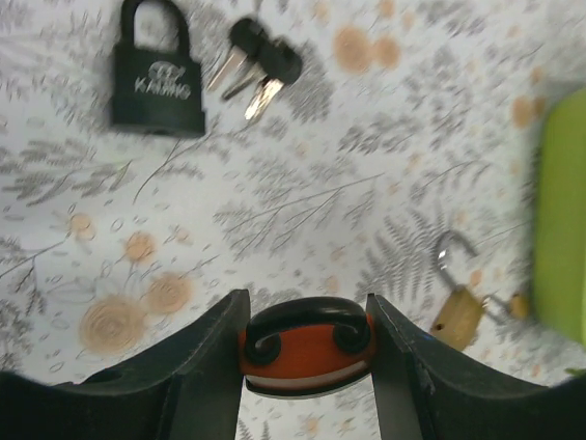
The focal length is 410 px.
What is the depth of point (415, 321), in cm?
43.2
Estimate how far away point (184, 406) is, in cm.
7.3
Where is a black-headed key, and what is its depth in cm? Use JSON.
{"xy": [248, 35], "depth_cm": 28.5}
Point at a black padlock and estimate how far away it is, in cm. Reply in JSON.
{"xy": [158, 99], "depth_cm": 24.4}
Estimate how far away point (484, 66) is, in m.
0.45
